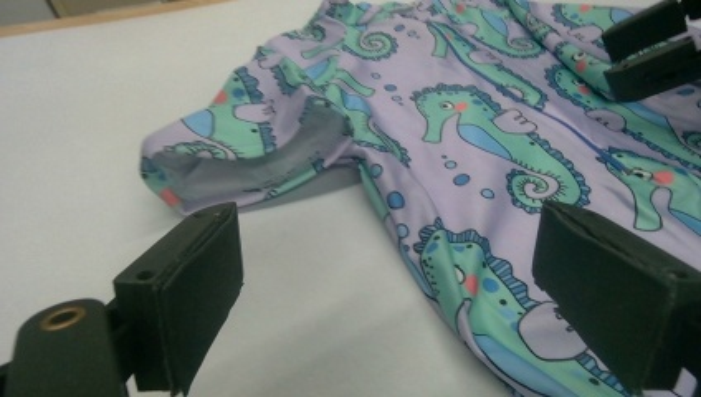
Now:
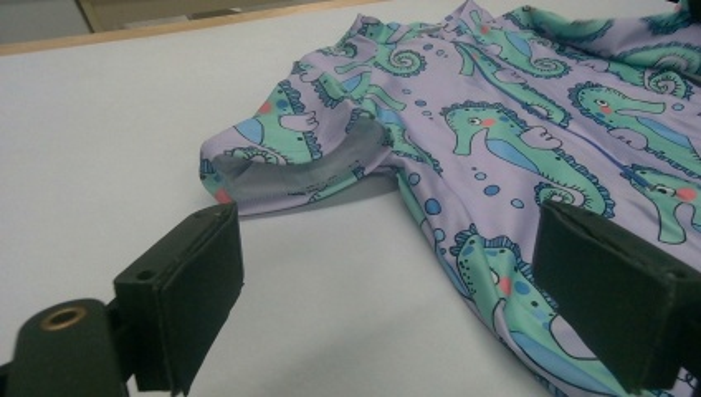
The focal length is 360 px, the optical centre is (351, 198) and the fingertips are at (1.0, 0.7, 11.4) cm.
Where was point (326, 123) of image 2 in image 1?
[283, 113]
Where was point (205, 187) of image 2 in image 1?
[149, 187]
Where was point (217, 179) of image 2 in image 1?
[162, 177]
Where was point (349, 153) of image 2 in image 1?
[310, 143]
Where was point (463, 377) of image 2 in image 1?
[424, 387]
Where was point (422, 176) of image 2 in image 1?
[384, 167]
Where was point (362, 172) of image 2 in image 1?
[322, 165]
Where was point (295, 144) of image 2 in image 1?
[247, 137]
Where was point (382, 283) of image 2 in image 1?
[341, 286]
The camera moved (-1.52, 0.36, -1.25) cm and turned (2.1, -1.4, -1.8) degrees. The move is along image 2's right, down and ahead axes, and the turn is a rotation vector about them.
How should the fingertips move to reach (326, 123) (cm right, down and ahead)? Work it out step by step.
Match in image 1: (283, 113)
Lens distortion: small
With the camera's turn undone = (283, 113) rotated by (-2.1, 1.4, 1.8) degrees = (295, 125)
Shift in x = 295 - 326 = -31 px
Pixels from centre = 295 - 351 = -56 px
Depth = (focal length × move right - pixels from centre × move ahead) / shift = (360 × (-1.52) - (-56) × (-1.25)) / (-31) = (-547.2 - 70) / (-31) = -617.2 / (-31) = 19.9 cm
Right of the camera = (x - centre x) × depth / focal length = (326 - 351) × 19.9 / 360 = -1.4 cm
Down from the camera = (y - centre y) × depth / focal length = (123 - 198) × 19.9 / 360 = -4.1 cm
Offset = (right, down, depth) - fingertips = (-1.4, -4.1, 19.9) - (1.0, 0.7, 11.4) = (-2.4, -4.8, 8.5) cm
Between the fingers? no
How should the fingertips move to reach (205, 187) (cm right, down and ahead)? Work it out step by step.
Match in image 1: (149, 187)
Lens distortion: small
With the camera's turn undone = (149, 187) rotated by (-2.1, 1.4, 1.8) degrees = (161, 194)
Shift in x = 161 - 205 = -44 px
Pixels from centre = 161 - 351 = -190 px
Depth = (focal length × move right - pixels from centre × move ahead) / shift = (360 × (-1.52) - (-190) × (-1.25)) / (-44) = (-547.2 - 237.5) / (-44) = -784.7 / (-44) = 17.8 cm
Right of the camera = (x - centre x) × depth / focal length = (205 - 351) × 17.8 / 360 = -7.2 cm
Down from the camera = (y - centre y) × depth / focal length = (187 - 198) × 17.8 / 360 = -0.5 cm
Offset = (right, down, depth) - fingertips = (-7.2, -0.5, 17.8) - (1.0, 0.7, 11.4) = (-8.2, -1.2, 6.4) cm
Between the fingers? no
